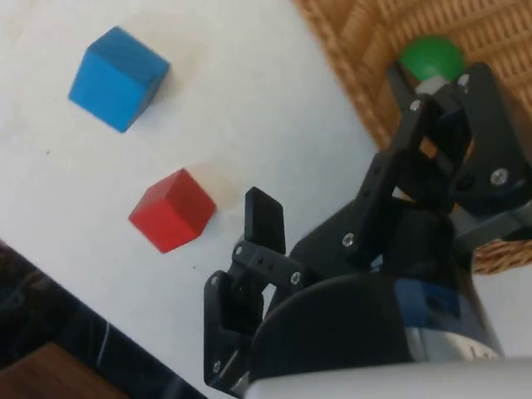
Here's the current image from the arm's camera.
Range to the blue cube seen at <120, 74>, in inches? 14.3 in.
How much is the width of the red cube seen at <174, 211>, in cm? 6.6 cm.
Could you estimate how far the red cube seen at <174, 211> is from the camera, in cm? 43.4 cm.
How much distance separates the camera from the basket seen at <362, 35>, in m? 0.319 m.
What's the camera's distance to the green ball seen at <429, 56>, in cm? 30.7 cm.
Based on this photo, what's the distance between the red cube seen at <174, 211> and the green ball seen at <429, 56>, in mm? 237 mm.
